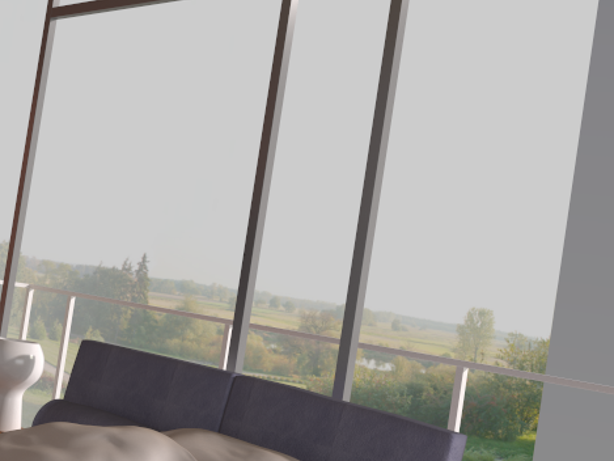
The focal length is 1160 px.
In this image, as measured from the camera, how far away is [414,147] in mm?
23565

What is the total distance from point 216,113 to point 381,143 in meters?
19.6

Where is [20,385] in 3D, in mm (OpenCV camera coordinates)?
(-1054, 571, 4191)

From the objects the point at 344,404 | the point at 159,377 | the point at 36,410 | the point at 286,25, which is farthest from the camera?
the point at 36,410

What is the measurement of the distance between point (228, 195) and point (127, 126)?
2446 millimetres

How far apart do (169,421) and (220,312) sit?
19.4 meters

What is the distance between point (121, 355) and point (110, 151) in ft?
63.7

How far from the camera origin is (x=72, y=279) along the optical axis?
22759 millimetres

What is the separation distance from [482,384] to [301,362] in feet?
11.9

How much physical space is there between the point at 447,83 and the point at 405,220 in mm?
2891

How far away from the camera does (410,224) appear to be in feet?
77.0

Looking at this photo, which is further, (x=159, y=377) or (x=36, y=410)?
(x=36, y=410)

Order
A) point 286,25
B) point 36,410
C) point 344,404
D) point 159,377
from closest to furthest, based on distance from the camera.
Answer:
point 344,404
point 159,377
point 286,25
point 36,410

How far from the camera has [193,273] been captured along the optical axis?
75.5 feet

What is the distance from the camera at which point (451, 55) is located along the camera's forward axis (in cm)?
2373

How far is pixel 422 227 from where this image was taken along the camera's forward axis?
23498 mm

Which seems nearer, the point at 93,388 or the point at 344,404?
the point at 344,404

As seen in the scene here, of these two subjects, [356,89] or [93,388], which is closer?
[93,388]

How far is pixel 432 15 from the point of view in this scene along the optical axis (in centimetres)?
2375

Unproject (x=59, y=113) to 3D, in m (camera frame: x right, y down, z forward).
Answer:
(-4.94, -2.34, 22.90)

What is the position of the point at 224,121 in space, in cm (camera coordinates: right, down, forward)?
(-165, -218, 2321)

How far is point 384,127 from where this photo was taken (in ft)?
12.7

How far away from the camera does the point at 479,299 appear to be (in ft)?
77.2
